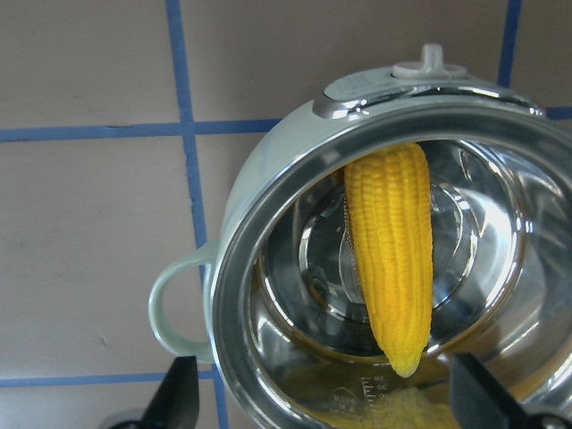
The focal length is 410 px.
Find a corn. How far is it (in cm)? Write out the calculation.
Position in the image: (388, 191)
Edge pixels: (356, 264), (431, 257)
Apparent span = √((431 - 356)² + (264 - 257)²) = 75 px
Actual span ≈ 4.8 cm
Depth = focal length × actual span / apparent span = 410 × 4.8 / 75 = 26.2 cm
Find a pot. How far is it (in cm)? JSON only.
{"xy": [297, 355], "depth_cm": 29.3}
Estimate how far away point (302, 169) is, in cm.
19.4
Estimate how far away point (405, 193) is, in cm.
24.0
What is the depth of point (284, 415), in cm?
25.9
